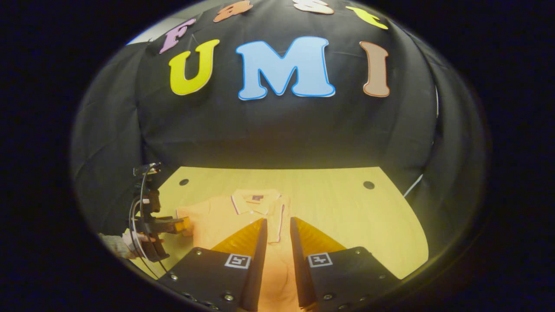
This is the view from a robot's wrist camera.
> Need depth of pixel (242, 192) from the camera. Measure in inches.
approximately 20.2 inches
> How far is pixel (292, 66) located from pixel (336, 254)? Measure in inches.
approximately 21.4 inches
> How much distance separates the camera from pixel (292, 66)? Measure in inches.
approximately 15.1 inches
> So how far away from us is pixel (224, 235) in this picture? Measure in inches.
approximately 13.1 inches
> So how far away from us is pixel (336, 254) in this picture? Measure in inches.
approximately 2.5 inches
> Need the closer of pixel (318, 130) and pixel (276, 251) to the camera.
pixel (276, 251)
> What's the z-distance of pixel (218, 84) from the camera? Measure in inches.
approximately 17.5 inches
